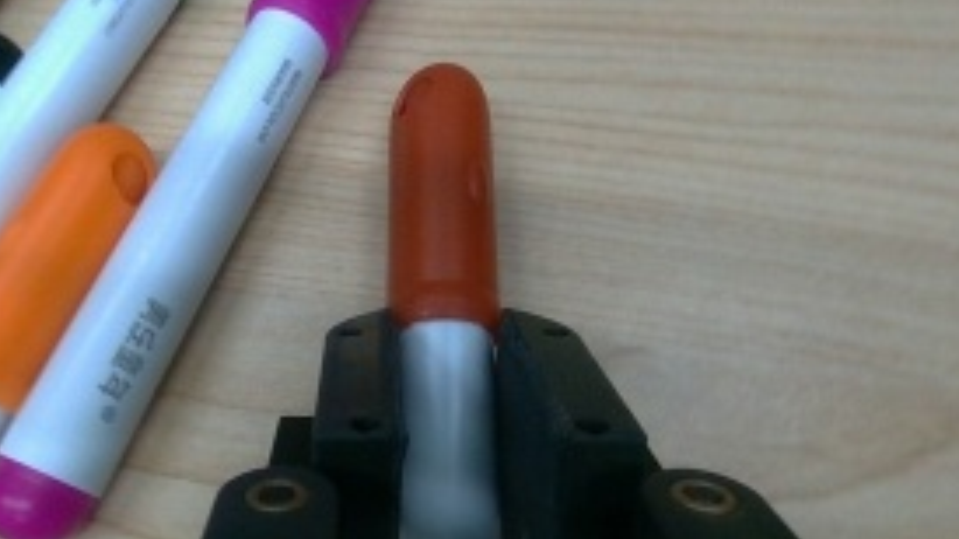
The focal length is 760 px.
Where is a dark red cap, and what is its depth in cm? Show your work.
Position in the image: (442, 190)
Edges: (390, 196), (491, 196)
Apparent size = 491 - 390 = 101 px
Real size ≈ 1.3 cm
Depth = focal length * real size / apparent size = 760 * 1.3 / 101 = 9.8 cm
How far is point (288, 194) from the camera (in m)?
0.13
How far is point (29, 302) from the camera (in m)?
0.11
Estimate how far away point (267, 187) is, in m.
0.13
